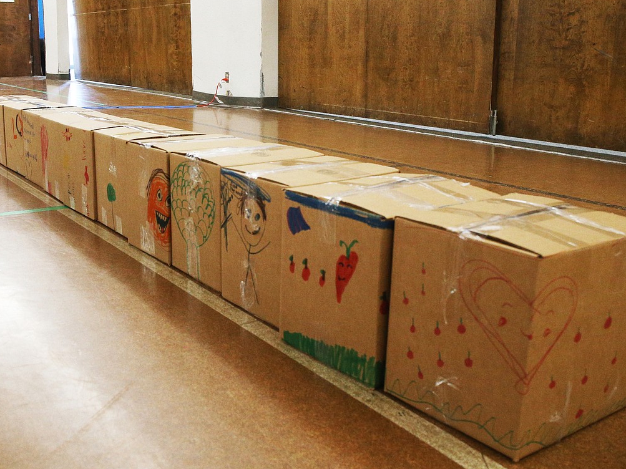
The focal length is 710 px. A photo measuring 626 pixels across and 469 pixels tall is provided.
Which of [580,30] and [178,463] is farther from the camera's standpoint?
[580,30]

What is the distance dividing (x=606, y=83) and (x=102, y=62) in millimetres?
10119

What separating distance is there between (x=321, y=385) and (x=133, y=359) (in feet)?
1.72

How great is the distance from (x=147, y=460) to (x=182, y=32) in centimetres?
986

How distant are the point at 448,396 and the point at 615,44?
453 centimetres

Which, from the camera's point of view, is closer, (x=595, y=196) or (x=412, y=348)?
(x=412, y=348)

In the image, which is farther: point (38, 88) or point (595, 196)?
point (38, 88)

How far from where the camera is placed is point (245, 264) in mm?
2199

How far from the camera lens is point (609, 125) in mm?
5376

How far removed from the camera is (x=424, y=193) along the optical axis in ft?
6.28

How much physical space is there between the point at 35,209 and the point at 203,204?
1.54 m

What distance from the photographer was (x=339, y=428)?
158cm

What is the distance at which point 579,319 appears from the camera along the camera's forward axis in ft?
4.83

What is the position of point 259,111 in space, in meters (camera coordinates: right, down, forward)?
(-0.65, -1.50, 8.64)

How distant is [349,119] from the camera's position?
777 centimetres

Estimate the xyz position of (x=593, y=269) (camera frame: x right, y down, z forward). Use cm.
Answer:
(59, 7, 147)

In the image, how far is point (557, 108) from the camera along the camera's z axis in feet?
18.8

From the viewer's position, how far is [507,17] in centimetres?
604

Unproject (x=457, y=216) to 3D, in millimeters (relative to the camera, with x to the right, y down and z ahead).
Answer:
(336, -41, 1628)

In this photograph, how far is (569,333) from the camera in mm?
1461

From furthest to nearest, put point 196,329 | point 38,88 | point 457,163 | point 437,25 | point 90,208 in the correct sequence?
point 38,88
point 437,25
point 457,163
point 90,208
point 196,329

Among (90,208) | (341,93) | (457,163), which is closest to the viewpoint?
(90,208)

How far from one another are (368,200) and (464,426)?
0.60 metres
